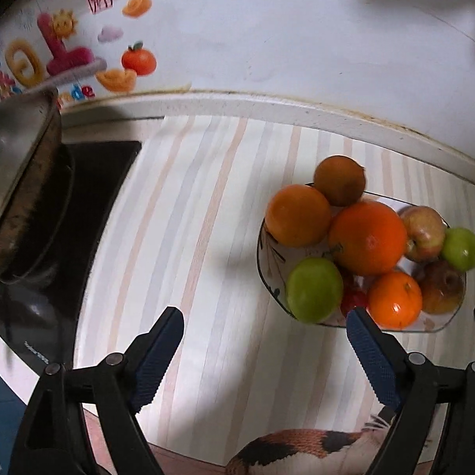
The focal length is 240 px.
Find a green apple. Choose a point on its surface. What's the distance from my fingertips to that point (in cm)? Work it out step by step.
Where the fingertips would meet: pixel (263, 305), depth ≈ 13.1 cm
Green apple: pixel (315, 284), depth ≈ 19.8 cm
Ahead = object depth - fingertip depth = 19.8 - 13.1 = 6.7 cm
Right of the fingertips ≈ 4.4 cm
Down from the fingertips ≈ 0.0 cm
Distance = √(ahead² + right² + down²) = √(6.7² + 4.4² + 0.0²) = 8.0 cm
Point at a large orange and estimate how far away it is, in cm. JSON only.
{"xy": [367, 237], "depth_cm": 20.1}
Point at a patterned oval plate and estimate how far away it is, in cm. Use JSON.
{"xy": [276, 259], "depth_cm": 25.5}
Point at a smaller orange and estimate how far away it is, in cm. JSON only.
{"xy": [394, 298], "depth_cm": 19.9}
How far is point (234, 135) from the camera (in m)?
0.326
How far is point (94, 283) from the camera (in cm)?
25.4
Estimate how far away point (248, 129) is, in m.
0.330
